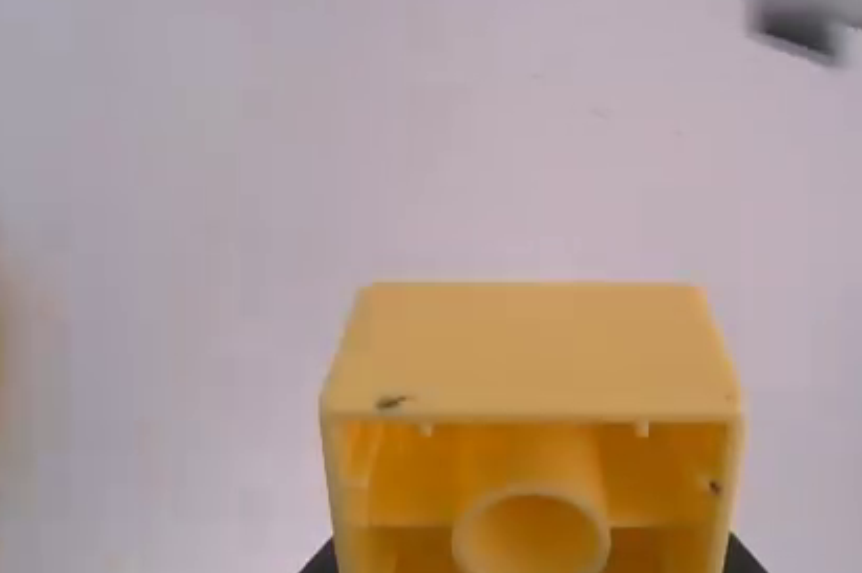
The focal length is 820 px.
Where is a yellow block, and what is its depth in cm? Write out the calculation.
Position in the image: (538, 346)
Opposite edges: (331, 518), (731, 518)
Size in pixels = 731 - 331 = 400 px
Physical size ≈ 3.1 cm
Depth = focal length × physical size / size in pixels = 820 × 3.1 / 400 = 6.4 cm
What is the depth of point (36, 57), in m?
0.270
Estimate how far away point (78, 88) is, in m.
0.275
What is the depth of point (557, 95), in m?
0.371
